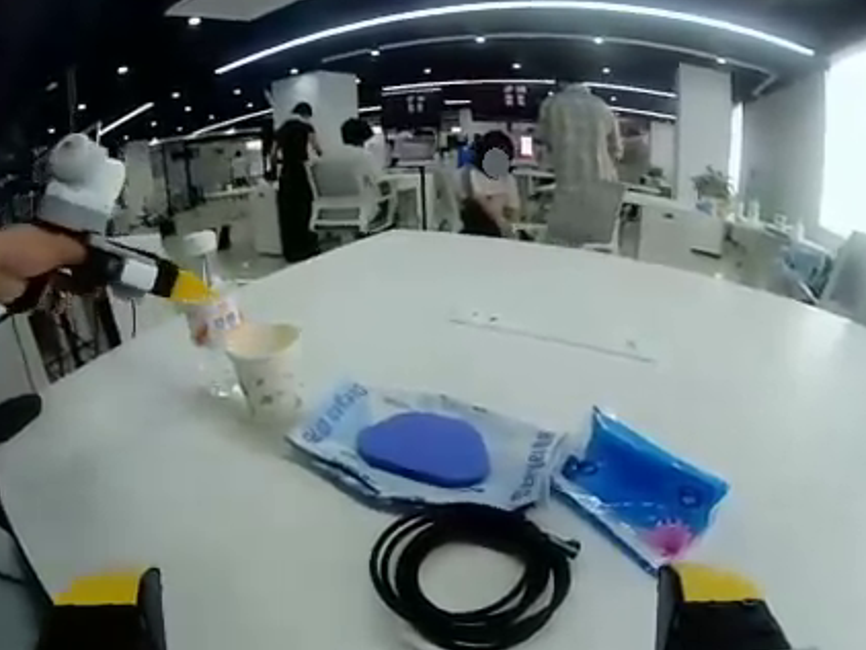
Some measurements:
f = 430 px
If you faced the camera, which of your ears, right or left, would be farther from the blue packet at pixel (653,499)? Right
First claim: the thin white strip at pixel (397,17) is closer to the camera than the blue packet at pixel (653,499). Second claim: the blue packet at pixel (653,499) is closer to the camera than the thin white strip at pixel (397,17). Which should be accepted, the first claim or the second claim? The second claim
Does reaching the thin white strip at pixel (397,17) with the camera take a longer move than reaching the cup at pixel (269,390)? Yes
Trimming a strip off just one side edge, which side, right or left, would you crop to cut out the blue packet at pixel (653,499) but keep the thin white strip at pixel (397,17)? Right
Which way should the cup at pixel (269,390) be pushed to move it toward the nearest side edge of the photo, right or left? Left
To get the cup at pixel (269,390) centred in the shot as soon as possible, should the camera turn right or left? Left
